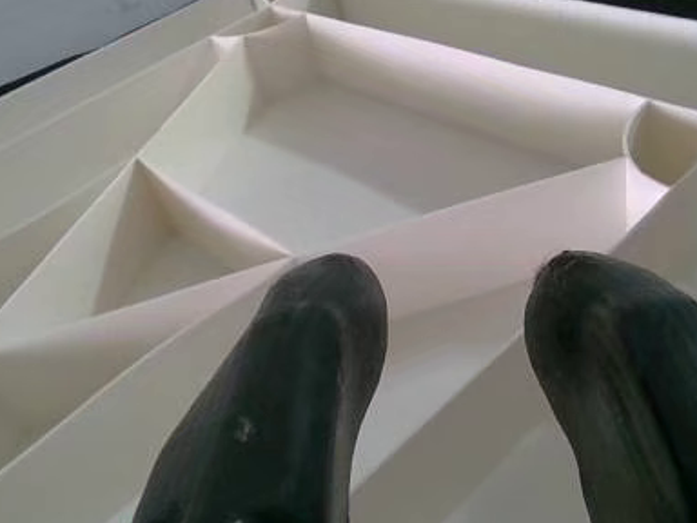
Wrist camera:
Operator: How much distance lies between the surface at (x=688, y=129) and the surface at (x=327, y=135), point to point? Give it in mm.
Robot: 144
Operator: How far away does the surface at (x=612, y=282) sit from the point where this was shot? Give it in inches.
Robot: 3.0
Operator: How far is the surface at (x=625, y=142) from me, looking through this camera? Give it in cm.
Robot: 21.9
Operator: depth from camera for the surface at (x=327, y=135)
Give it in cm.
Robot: 30.8
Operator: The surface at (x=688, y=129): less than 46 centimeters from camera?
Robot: yes
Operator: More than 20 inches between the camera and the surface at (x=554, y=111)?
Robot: no
